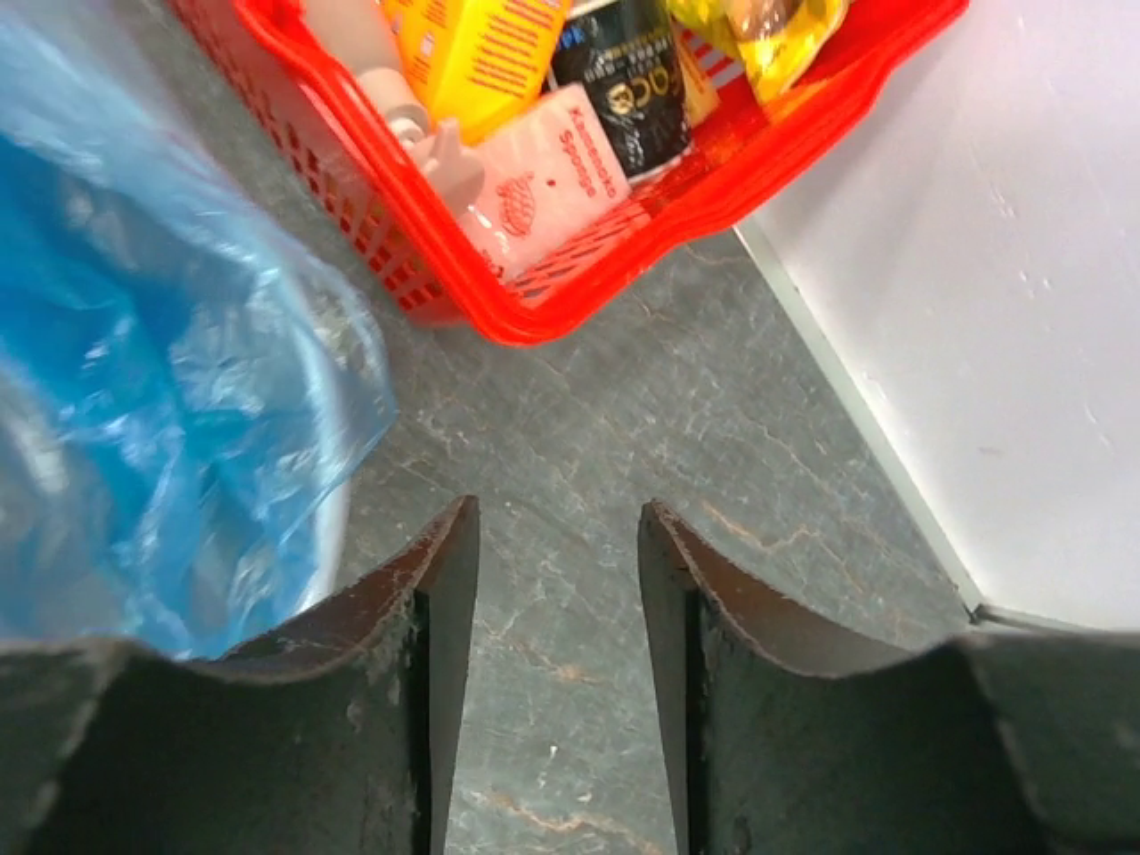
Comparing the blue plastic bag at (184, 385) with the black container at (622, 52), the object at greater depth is the black container.
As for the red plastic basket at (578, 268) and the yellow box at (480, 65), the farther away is the yellow box.
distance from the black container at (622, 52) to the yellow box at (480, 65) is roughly 9.0 centimetres
